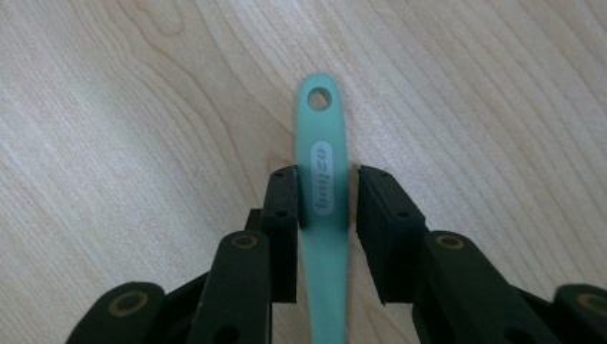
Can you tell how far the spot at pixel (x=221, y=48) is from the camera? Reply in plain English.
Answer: From the viewpoint of this photo, the spot at pixel (x=221, y=48) is 10.8 centimetres away.
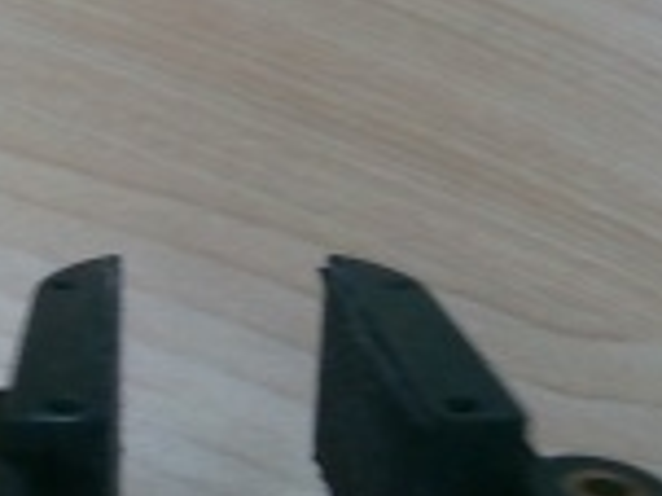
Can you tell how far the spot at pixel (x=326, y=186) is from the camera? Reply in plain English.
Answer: From the viewpoint of this photo, the spot at pixel (x=326, y=186) is 16.2 centimetres away.
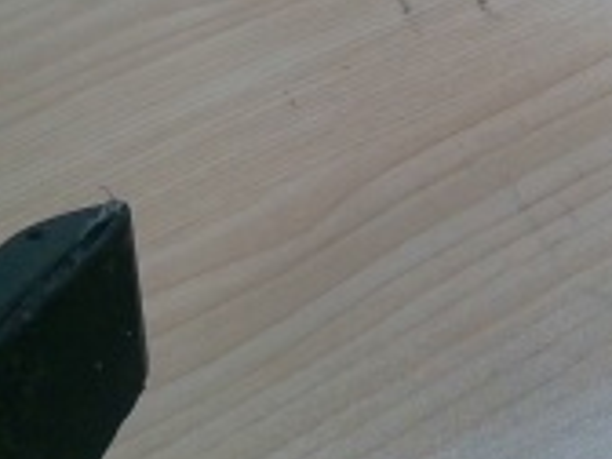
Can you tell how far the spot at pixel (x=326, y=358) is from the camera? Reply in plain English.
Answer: From the viewpoint of this photo, the spot at pixel (x=326, y=358) is 18.4 centimetres away.
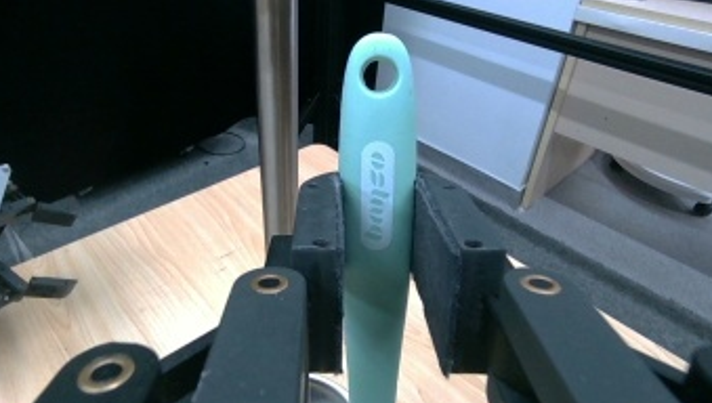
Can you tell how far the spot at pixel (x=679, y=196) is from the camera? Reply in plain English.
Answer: From the viewpoint of this photo, the spot at pixel (x=679, y=196) is 167.8 centimetres away.
